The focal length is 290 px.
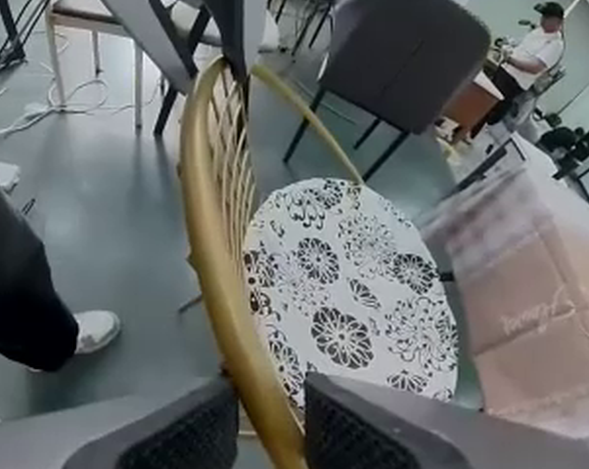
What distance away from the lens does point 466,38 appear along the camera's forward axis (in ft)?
1.959

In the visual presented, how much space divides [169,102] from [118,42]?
2.639ft

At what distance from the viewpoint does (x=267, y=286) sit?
0.357m

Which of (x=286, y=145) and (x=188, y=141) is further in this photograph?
(x=286, y=145)

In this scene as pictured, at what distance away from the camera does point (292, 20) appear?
6.478 feet

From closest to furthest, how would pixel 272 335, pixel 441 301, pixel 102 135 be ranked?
1. pixel 272 335
2. pixel 441 301
3. pixel 102 135

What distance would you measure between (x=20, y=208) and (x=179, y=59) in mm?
921

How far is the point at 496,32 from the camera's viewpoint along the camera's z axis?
10.989 feet

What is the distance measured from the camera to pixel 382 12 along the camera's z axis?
1.983 feet

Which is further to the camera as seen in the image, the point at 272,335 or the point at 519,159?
the point at 519,159

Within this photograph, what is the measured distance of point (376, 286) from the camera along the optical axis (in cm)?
48.0

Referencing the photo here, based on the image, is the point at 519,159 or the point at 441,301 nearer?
the point at 441,301

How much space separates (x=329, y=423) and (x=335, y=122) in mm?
1588

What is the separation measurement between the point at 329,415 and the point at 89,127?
1222 mm

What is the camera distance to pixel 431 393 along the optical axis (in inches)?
14.84

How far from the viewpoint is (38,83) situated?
913 mm

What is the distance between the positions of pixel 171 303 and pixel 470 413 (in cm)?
80.7

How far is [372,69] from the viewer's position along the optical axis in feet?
2.500

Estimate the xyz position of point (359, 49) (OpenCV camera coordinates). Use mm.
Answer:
(181, -497, 717)

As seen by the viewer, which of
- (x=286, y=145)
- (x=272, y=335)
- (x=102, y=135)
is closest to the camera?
(x=272, y=335)

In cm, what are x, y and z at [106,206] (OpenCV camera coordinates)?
(-58.2, -8.8, 81.2)

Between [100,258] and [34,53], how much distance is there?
1.201m

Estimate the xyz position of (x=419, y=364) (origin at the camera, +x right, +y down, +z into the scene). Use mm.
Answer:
(190, 195, 412)
